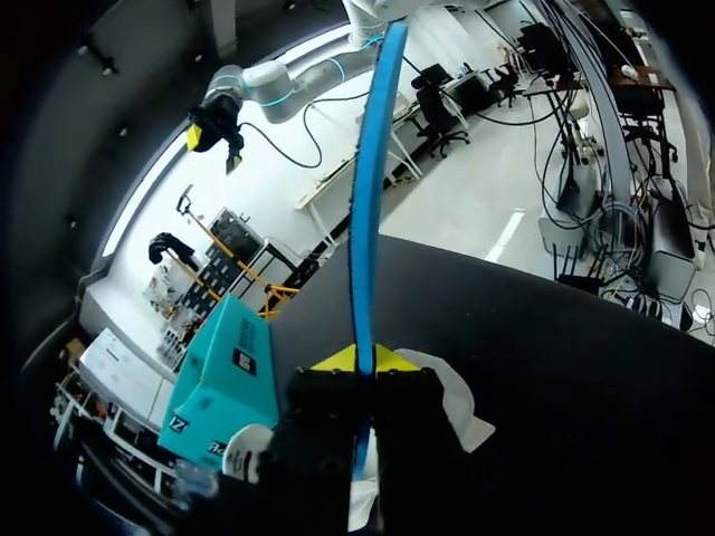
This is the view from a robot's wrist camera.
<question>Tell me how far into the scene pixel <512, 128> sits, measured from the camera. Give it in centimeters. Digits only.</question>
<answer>212</answer>
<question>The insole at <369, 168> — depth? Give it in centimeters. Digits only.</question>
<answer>6</answer>
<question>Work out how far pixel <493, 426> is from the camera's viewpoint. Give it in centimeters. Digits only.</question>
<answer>15</answer>
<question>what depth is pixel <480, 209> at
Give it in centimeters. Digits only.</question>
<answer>162</answer>
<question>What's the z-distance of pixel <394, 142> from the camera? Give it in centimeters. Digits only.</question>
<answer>288</answer>
